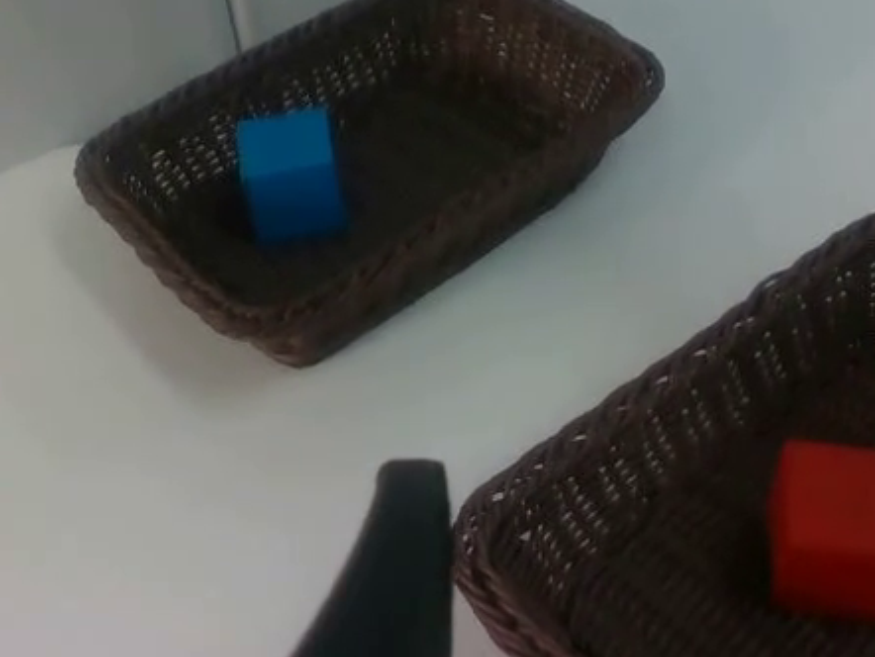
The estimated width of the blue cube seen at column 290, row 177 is 50 millimetres.
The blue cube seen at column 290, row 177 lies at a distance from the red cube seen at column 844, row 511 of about 309 millimetres.
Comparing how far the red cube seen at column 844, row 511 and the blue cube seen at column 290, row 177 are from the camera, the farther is the blue cube.
